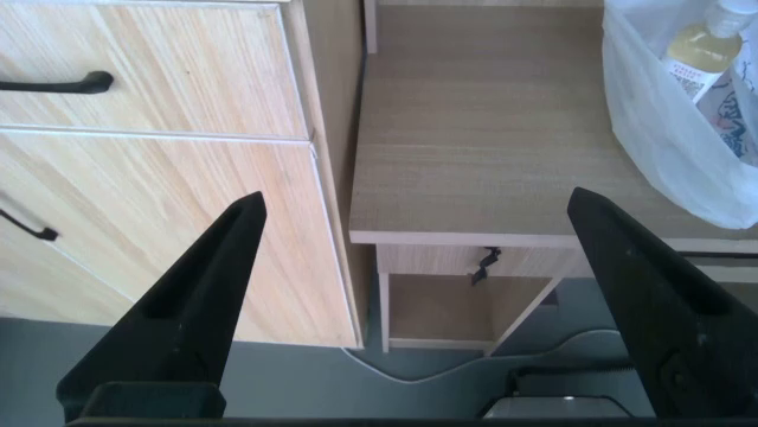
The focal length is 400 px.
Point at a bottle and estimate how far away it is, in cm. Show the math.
Pixel: (706, 45)
Opposite edges: (695, 24), (733, 58)
Apparent size = sqrt((733 - 695)^2 + (58 - 24)^2) = 51 px
Real size ≈ 5.1 cm
Depth = focal length * real size / apparent size = 400 * 5.1 / 51 = 40.0 cm
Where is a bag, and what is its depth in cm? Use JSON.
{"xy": [688, 164], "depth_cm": 39.7}
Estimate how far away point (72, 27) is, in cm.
28.2
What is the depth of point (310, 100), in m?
0.343
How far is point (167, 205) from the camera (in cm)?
47.2
